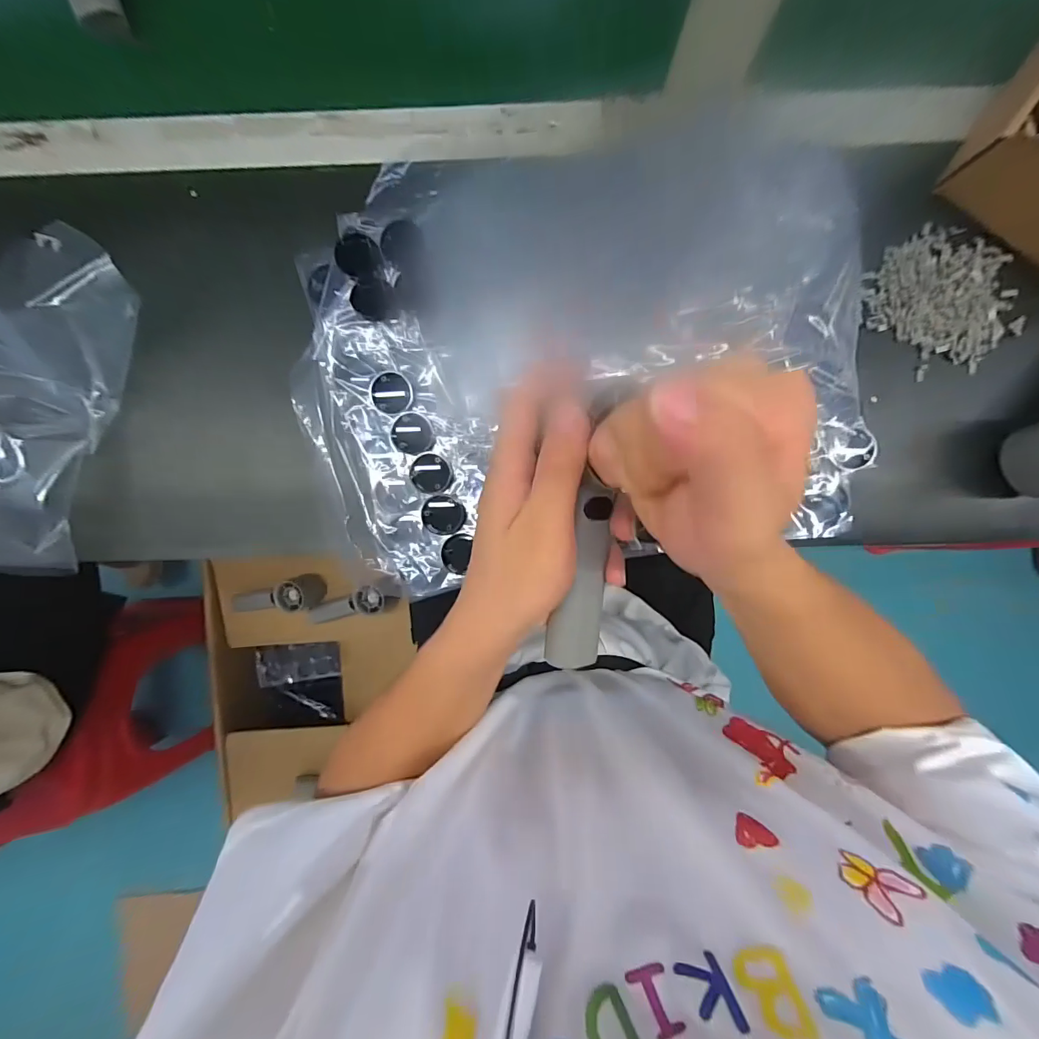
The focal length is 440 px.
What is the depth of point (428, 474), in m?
0.320
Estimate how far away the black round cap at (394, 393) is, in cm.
31.4
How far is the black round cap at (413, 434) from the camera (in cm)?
32.0
